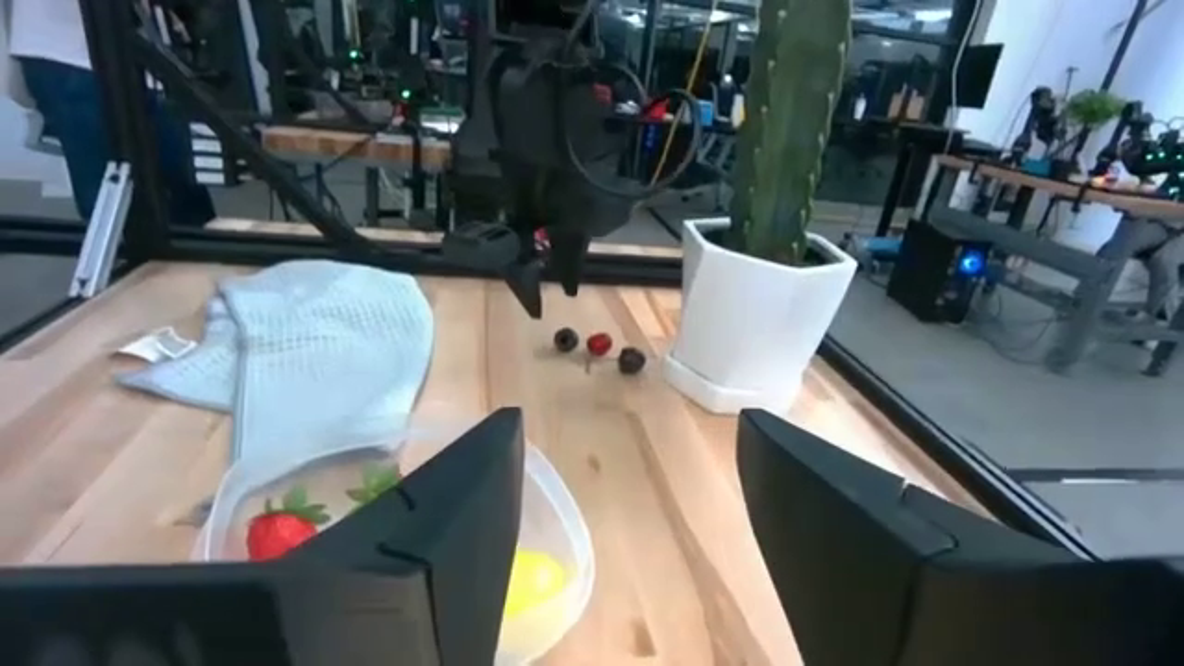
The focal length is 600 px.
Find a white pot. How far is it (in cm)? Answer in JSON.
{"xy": [759, 304], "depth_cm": 44.4}
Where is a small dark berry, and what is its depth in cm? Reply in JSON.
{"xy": [565, 335], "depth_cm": 55.9}
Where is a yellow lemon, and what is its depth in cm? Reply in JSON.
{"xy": [537, 572], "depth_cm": 25.1}
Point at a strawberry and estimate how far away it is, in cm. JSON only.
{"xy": [282, 528], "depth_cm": 28.9}
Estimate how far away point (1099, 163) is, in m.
2.81
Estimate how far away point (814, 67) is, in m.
0.40
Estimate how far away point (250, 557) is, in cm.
28.6
